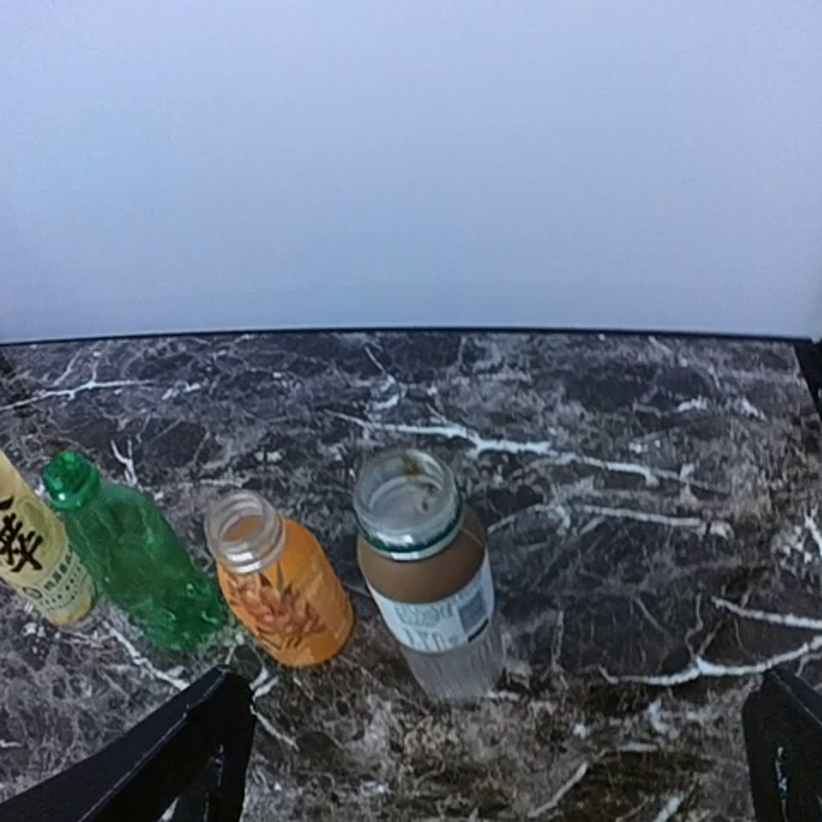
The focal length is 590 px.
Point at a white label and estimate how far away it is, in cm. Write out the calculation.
Position in the image: (425, 625)
Edge pixels: (387, 623), (493, 596)
Span in the image = √((493 − 387)² + (623 − 596)²) = 109 px
Actual span ≈ 4.6 cm
Depth = focal length × actual span / span in the image = 590 × 4.6 / 109 = 24.9 cm
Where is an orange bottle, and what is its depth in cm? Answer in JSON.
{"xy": [278, 577], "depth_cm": 27.3}
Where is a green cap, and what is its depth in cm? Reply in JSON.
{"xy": [72, 480], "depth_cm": 24.3}
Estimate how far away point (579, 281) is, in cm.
54.5
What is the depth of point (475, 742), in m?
0.287
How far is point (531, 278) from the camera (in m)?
0.549
